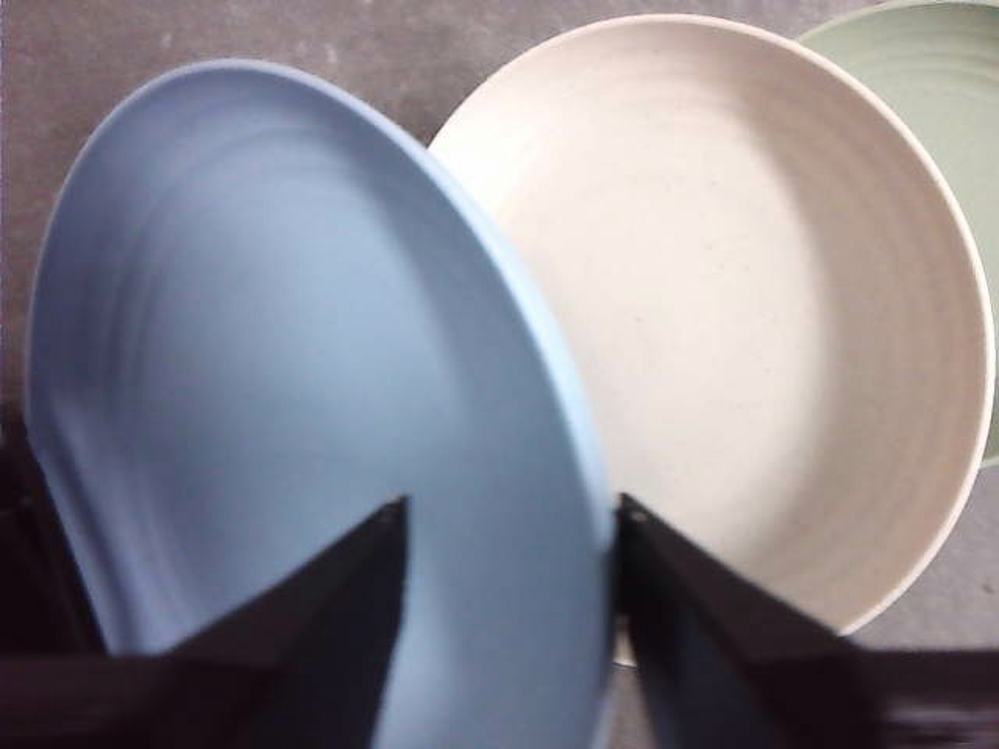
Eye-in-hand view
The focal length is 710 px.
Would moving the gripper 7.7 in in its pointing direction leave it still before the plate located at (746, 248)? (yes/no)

No.

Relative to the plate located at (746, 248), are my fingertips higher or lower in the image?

In the image, the fingertips appear lower than the plate located at (746, 248).

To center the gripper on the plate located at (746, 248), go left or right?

Pretty sure it's right.

